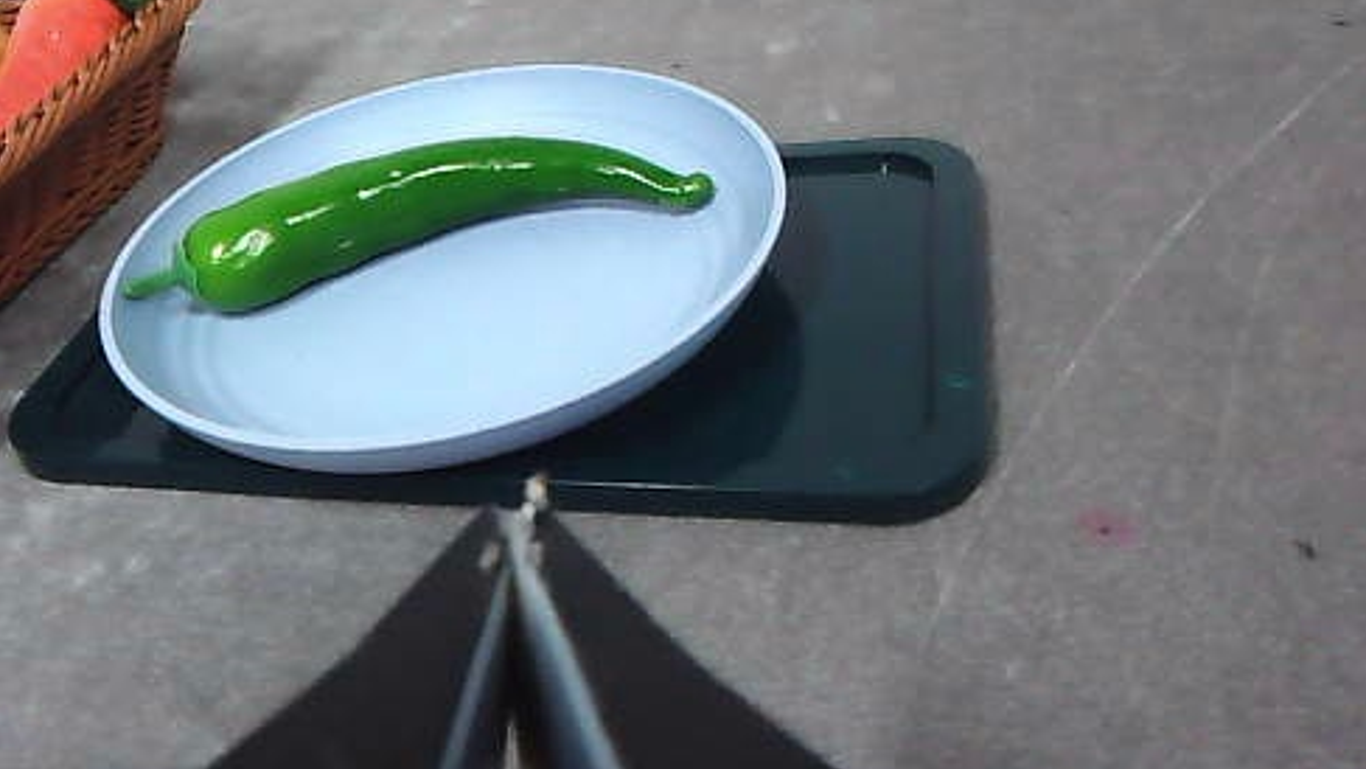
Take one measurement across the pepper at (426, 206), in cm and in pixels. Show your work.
Actual span ≈ 15.3 cm
Edge pixels: (155, 270), (641, 157)
Span in pixels = √((641 − 155)² + (270 − 157)²) = 499 px
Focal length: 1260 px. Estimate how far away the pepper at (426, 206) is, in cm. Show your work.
Distance = focal length × actual span ÷ span in pixels = 1260 × 15.3 ÷ 499 = 38.6 cm
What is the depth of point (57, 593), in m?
0.314
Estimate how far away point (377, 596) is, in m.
0.294
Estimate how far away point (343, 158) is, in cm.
42.9
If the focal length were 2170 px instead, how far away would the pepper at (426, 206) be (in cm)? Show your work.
Distance = focal length × actual span ÷ span in pixels = 2170 × 15.3 ÷ 499 = 66.5 cm
